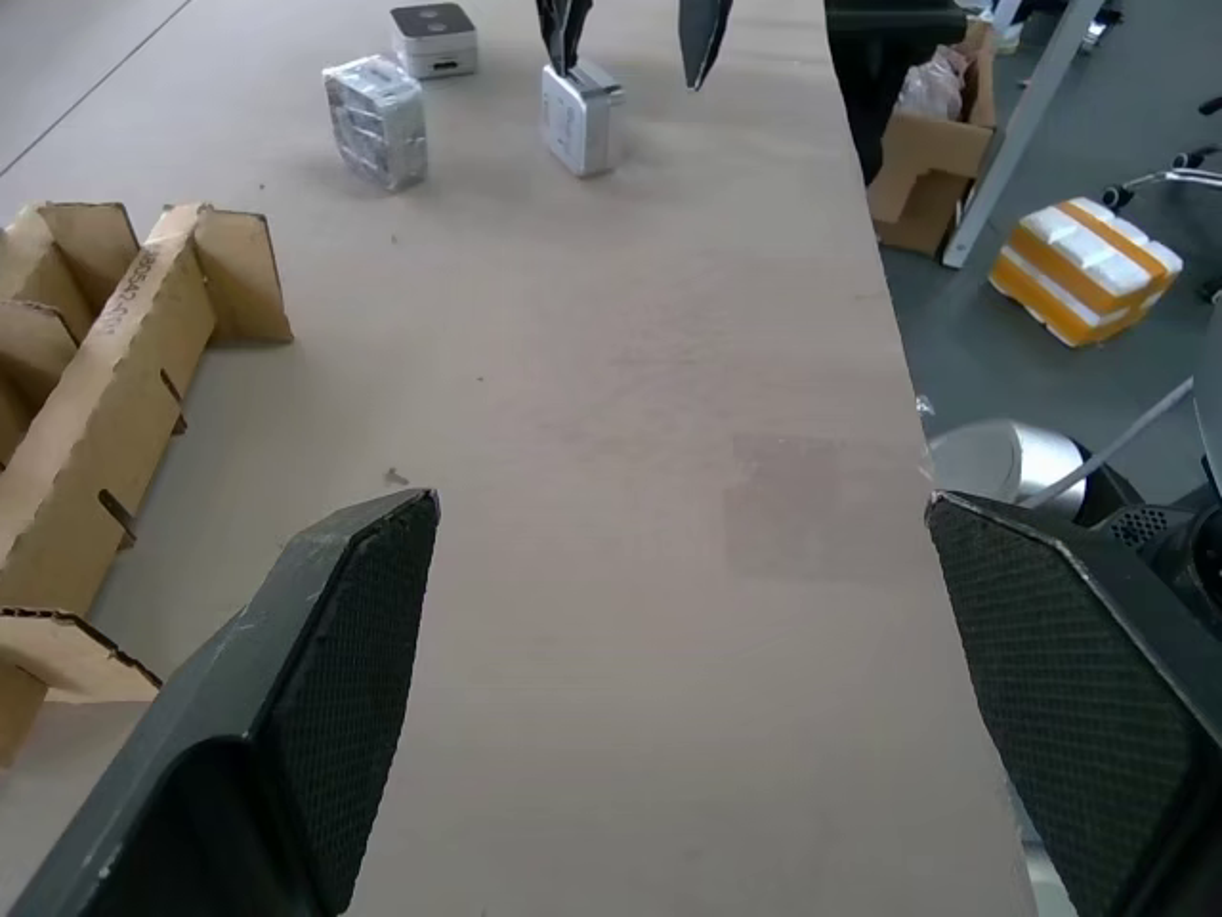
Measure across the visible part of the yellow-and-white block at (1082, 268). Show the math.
Actual size ≈ 25.2 cm
Edge pixels: (1039, 322), (1123, 219)
Apparent size = √((1123 − 1039)² + (322 − 219)²) = 133 px
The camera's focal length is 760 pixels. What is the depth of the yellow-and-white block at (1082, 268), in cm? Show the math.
Depth = focal length × actual size ÷ apparent size = 760 × 25.2 ÷ 133 = 144.0 cm
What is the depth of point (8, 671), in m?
0.16
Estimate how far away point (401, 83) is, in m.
0.30
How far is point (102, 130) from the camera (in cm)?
34.0
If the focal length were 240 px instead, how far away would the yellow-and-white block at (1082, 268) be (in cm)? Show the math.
Depth = focal length × actual size ÷ apparent size = 240 × 25.2 ÷ 133 = 45.5 cm
